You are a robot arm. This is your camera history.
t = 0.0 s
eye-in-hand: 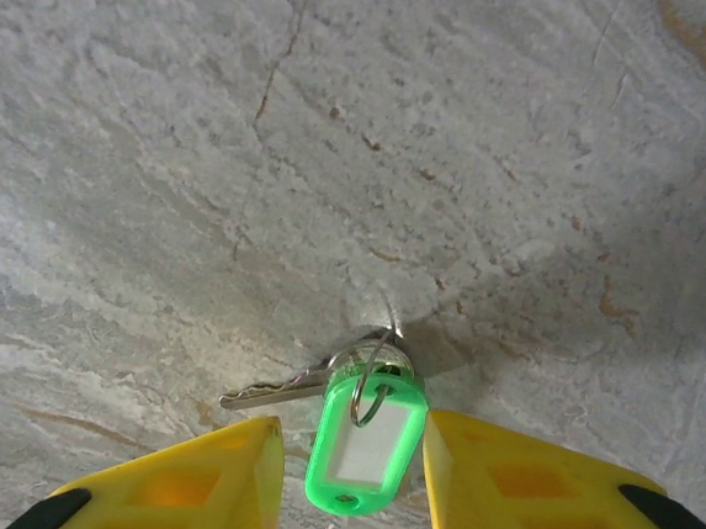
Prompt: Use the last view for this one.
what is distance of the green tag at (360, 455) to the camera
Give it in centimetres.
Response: Roughly 11.2 cm from the viewpoint.

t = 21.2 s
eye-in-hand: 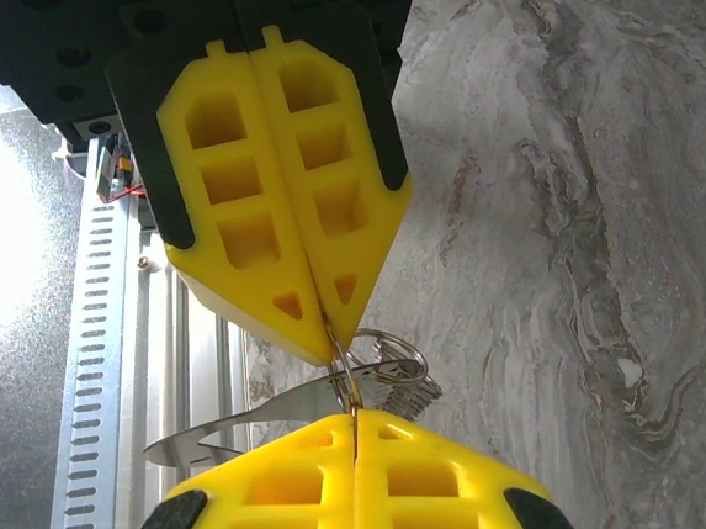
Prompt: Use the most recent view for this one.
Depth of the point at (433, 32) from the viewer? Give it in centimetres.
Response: The camera is 51.1 cm from the point at (433, 32).

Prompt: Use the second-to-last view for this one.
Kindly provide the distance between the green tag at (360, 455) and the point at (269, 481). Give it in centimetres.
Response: Around 3.5 cm.

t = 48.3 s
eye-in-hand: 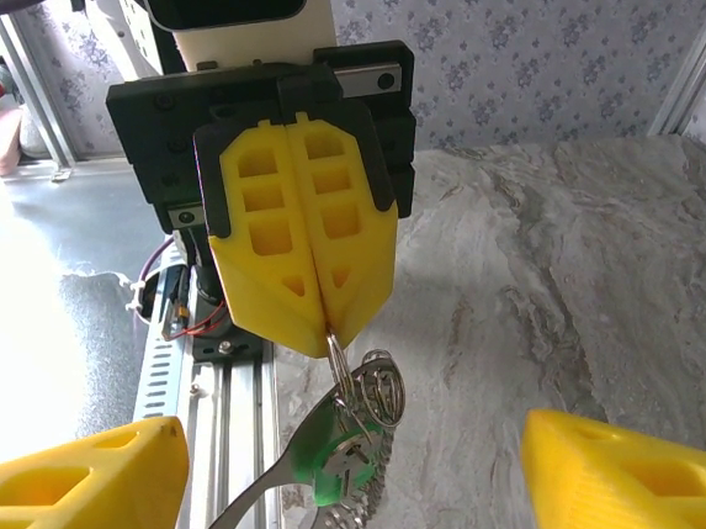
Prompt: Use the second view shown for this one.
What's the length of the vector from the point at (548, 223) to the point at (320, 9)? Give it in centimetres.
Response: It's about 37.1 cm.

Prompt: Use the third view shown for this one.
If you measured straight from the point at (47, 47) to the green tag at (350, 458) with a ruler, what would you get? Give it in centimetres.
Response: About 73.0 cm.

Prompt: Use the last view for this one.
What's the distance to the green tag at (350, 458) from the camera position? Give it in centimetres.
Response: That's 12.6 cm.

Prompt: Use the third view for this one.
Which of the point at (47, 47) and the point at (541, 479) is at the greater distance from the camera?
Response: I'd go with the point at (47, 47).

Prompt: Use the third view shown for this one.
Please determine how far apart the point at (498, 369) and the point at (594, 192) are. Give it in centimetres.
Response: roughly 36.1 cm

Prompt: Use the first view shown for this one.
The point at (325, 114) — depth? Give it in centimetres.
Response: Close to 7.7 cm.

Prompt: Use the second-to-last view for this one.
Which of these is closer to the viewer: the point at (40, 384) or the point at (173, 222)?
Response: Looks like the point at (173, 222).

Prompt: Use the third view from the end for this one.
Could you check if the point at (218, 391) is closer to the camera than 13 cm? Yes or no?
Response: yes

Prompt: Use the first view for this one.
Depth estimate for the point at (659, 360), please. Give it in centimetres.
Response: Close to 10.1 cm.

